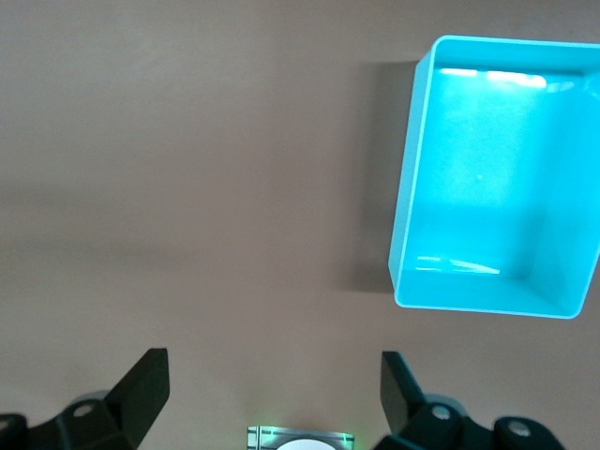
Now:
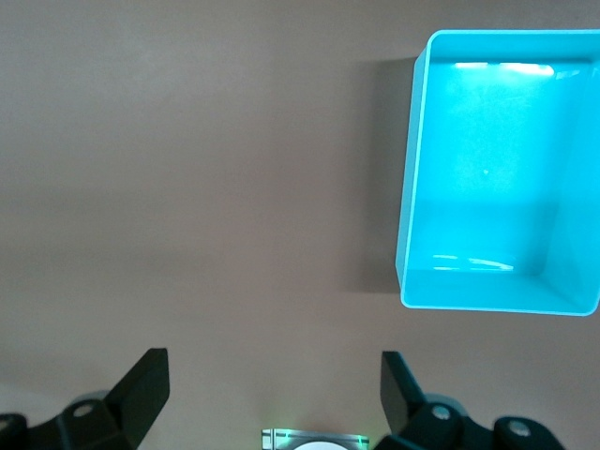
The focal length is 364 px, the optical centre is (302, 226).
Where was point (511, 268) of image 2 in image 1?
[498, 272]
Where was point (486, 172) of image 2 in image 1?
[479, 177]
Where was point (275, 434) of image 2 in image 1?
[260, 431]
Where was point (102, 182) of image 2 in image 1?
[94, 171]
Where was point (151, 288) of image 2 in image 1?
[140, 281]
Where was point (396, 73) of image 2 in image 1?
[397, 76]
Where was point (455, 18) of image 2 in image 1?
[457, 25]
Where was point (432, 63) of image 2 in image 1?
[435, 67]
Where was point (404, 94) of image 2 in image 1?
[404, 97]
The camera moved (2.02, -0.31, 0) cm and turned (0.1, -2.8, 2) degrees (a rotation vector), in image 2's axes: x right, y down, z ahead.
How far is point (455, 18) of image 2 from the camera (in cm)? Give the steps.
Match in image 1: (457, 25)
Lens distortion: small
With the camera's turn undone = (457, 25) rotated by (-0.1, 2.8, -2) degrees = (471, 16)
Parallax in x = 471 − 455 = 16 px
Pixels from centre = 471 − 302 = 169 px
Depth = (focal length × move right − pixels from centre × move ahead) / parallax = (364 × 2.02 − 169 × 0) / 16 = (735.28 − 0) / 16 = 735.28 / 16 = 46.0 cm
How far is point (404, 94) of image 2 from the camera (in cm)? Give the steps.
Match in image 1: (404, 97)
Lens distortion: small
With the camera's turn undone = (404, 97) rotated by (-0.1, 2.8, -2) degrees = (419, 92)
Parallax in x = 419 − 404 = 15 px
Pixels from centre = 419 − 302 = 117 px
Depth = (focal length × move right − pixels from centre × move ahead) / parallax = (364 × 2.02 − 117 × 0) / 15 = (735.28 − 0) / 15 = 735.28 / 15 = 49.0 cm
